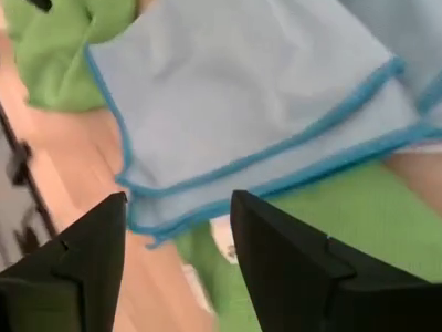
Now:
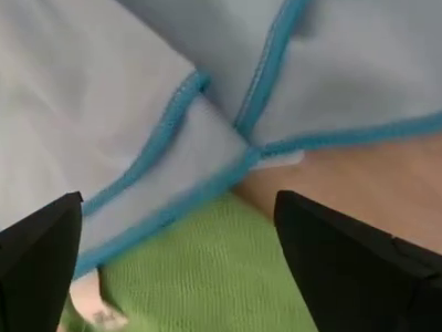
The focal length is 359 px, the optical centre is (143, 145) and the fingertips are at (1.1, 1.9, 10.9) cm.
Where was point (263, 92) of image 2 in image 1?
out of view
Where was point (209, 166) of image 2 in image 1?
[384, 130]
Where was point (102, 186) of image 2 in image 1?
[263, 146]
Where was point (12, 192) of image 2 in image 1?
[170, 145]
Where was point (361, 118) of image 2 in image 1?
out of view
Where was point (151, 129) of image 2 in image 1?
[342, 97]
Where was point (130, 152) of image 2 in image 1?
[312, 115]
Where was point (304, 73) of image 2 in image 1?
out of view
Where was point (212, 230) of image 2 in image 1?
[359, 192]
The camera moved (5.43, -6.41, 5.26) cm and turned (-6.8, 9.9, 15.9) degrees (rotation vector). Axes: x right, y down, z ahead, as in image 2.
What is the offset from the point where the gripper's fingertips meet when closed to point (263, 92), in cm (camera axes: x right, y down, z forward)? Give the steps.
Same point in image 1: out of view, so can't triangulate
Estimated depth ≈ 12.9 cm
Right of the camera = (x - centre x) * depth / focal length = (263 - 143) * 12.9 / 359 = 4.3 cm
Down from the camera = (y - centre y) * depth / focal length = (92 - 145) * 12.9 / 359 = -1.9 cm
Offset = (right, down, depth) - fingertips = (4.3, -1.9, 12.9) - (1.1, 1.9, 10.9) = (3.2, -3.8, 2.0) cm
Is that point where the fingertips would close? no
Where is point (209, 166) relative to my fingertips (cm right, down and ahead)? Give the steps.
Same point in image 1: (384, 130)
Lens distortion: small
Without the rotation = (384, 130) rotated by (6.8, -9.9, -15.9) degrees = (290, 38)
Parallax in y = 38 - 166 = -128 px
Pixels from centre = 38 - 145 = -107 px
Depth = (focal length * move down - pixels from centre * move ahead) / parallax = (359 * (-6.41) - (-107) * 5.26) / (-128) = (-2301.19 - (-562.82)) / (-128) = -1738.37 / (-128) = 13.6 cm
Right of the camera = (x - centre x) * depth / focal length = (209 - 143) * 13.6 / 359 = 2.5 cm
Down from the camera = (y - centre y) * depth / focal length = (166 - 145) * 13.6 / 359 = 0.8 cm
Offset = (right, down, depth) - fingertips = (2.5, 0.8, 13.6) - (1.1, 1.9, 10.9) = (1.4, -1.1, 2.7) cm
Is that point where the fingertips would close? no
